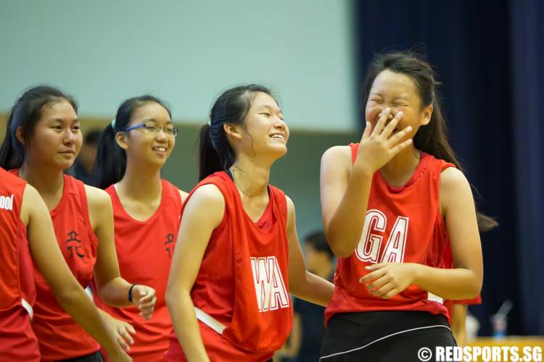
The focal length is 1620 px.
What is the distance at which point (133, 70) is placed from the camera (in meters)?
13.9

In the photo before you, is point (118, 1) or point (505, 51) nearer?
point (118, 1)

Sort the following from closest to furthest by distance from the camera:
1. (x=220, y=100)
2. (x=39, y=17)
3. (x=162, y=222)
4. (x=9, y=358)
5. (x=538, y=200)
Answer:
1. (x=9, y=358)
2. (x=220, y=100)
3. (x=162, y=222)
4. (x=39, y=17)
5. (x=538, y=200)

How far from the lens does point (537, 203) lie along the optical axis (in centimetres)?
1590

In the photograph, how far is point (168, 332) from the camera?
7.22 meters

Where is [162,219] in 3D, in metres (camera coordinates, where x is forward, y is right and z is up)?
(7.56, -0.51, -0.18)

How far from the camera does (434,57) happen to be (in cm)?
1675

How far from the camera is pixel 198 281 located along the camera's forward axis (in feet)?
18.6

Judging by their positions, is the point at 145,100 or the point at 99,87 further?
the point at 99,87

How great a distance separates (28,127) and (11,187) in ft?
3.38

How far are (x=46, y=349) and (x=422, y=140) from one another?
1.60 meters

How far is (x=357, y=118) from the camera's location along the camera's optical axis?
15.9m

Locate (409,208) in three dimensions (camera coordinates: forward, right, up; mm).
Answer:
(5609, 477, -97)

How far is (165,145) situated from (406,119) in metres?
2.37

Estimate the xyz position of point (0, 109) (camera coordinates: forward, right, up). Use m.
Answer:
(12.89, -2.17, 0.57)

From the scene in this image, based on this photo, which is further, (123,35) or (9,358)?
(123,35)

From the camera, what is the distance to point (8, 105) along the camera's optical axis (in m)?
12.9

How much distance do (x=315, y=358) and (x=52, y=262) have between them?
21.9ft

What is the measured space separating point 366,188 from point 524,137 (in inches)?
442

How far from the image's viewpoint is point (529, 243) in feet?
53.0

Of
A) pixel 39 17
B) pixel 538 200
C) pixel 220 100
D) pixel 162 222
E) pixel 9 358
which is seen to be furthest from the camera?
pixel 538 200

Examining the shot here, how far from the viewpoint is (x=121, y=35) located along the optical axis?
13.9 metres

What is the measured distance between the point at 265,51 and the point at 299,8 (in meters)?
0.74
